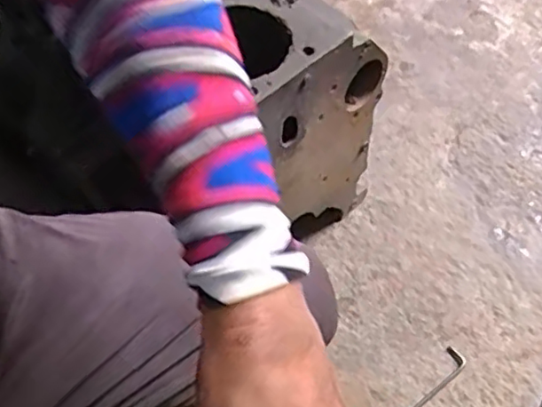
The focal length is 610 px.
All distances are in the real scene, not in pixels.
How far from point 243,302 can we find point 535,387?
54.5 cm

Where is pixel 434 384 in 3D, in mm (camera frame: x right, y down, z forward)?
(193, 213, 689)

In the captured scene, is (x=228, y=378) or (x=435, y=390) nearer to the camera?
(x=228, y=378)

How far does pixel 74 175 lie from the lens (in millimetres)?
781

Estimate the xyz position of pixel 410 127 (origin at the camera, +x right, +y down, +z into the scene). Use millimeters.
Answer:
(207, -112, 892)

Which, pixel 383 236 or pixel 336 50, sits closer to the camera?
pixel 336 50

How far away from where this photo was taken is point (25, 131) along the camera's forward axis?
2.594 feet

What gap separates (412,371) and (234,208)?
49.5 cm

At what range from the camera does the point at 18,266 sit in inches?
17.61

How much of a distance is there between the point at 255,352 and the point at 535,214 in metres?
0.649

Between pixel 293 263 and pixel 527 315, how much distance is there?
0.544 m

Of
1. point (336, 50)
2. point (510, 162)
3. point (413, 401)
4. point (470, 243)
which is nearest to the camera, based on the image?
point (336, 50)

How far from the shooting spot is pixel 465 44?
1006 millimetres

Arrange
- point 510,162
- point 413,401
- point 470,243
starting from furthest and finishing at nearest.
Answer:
point 510,162 → point 470,243 → point 413,401

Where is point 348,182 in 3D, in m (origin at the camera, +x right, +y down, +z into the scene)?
(0.096, -0.025, 0.749)

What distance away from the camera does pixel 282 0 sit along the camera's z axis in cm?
56.9

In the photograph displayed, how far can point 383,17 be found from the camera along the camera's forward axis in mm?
1065

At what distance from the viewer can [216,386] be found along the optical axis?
0.926ft

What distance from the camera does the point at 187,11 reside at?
0.298 m

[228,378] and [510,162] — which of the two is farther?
[510,162]

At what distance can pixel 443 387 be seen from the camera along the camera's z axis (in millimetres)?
686

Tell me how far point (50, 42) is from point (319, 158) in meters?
0.337
